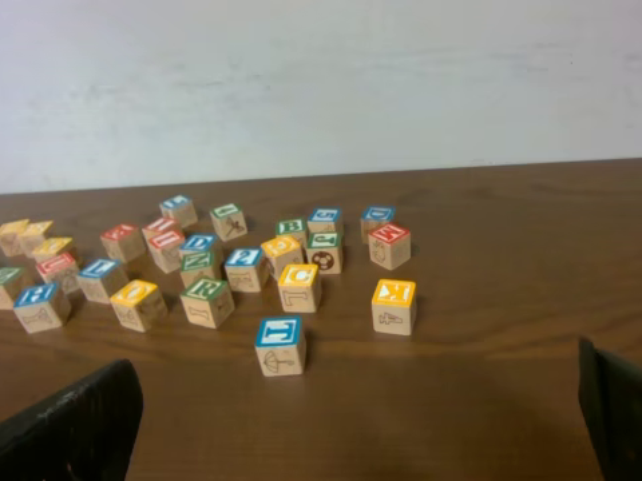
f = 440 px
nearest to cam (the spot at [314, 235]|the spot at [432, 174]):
The spot at [314, 235].
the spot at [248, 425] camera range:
28.9 centimeters.
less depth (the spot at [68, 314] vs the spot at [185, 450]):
The spot at [185, 450].
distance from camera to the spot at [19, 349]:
38.9 centimeters.
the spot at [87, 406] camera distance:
7.9 centimeters.
